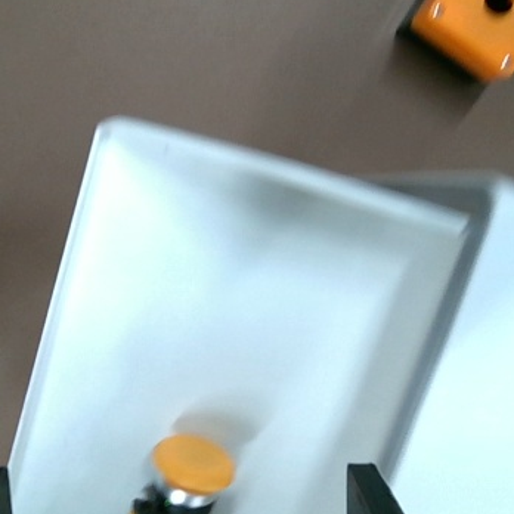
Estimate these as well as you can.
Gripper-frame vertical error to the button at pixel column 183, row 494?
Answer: It's 50 mm down in the gripper's frame.
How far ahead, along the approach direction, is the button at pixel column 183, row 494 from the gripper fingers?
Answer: About 82 mm, forward only.
